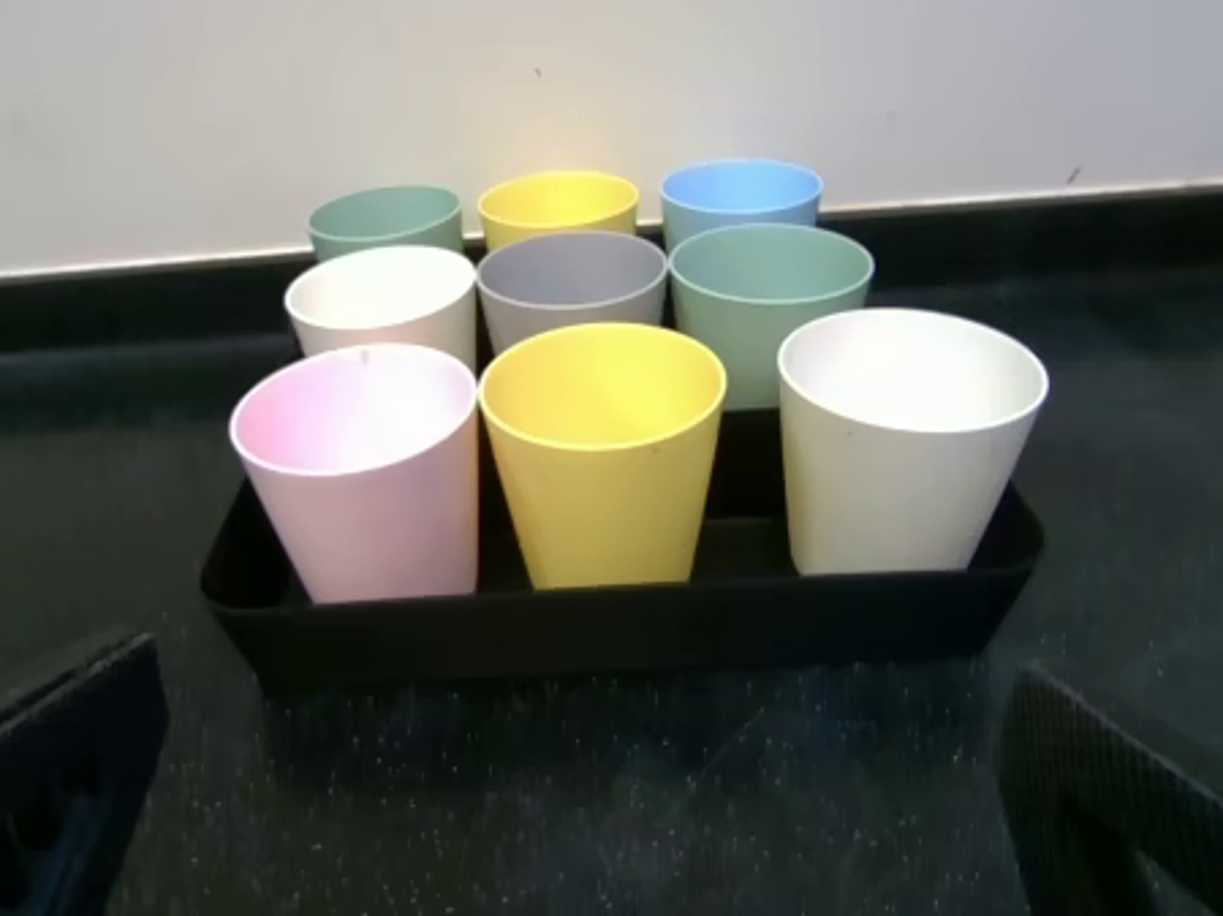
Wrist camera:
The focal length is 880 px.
depth of the pink cup at (351, 428): 12 in
the yellow cup at (599, 390) to the pale green cup at (767, 275) straight line: 5 in
the yellow cup at (599, 390) compared to the pale green cup at (767, 275), nearer: the yellow cup
estimated depth of the black tray at (756, 615): 11 in
object width the pink cup at (351, 428): 3 in
